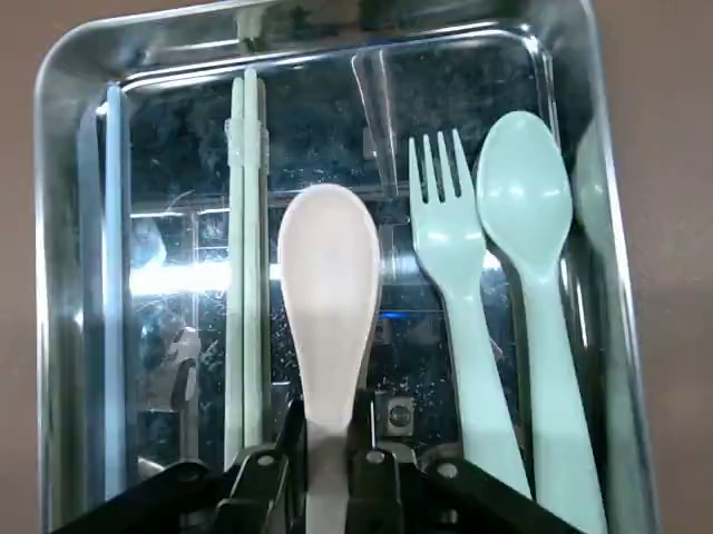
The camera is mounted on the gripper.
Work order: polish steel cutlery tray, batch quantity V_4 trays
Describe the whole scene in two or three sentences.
A shiny, rectangular tray sits on a brown surface and holds a pale green fork, a pale green spoon, a pair of pale green chopsticks and a light blue stick-like item. In the middle is a pale pinkish-white spoon, with the black gripper at the bottom of the view around its handle. The tray's reflective base mirrors some of the items and a bright light.
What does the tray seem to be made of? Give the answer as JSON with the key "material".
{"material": "metal"}
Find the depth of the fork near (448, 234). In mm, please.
I'd say 155mm.
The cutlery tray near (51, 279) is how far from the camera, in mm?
I'd estimate 159mm.
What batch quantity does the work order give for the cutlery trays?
The work order gives a batch quantity of V_4 trays.
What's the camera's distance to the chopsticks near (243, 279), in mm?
167mm or so.
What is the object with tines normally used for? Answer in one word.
Eating
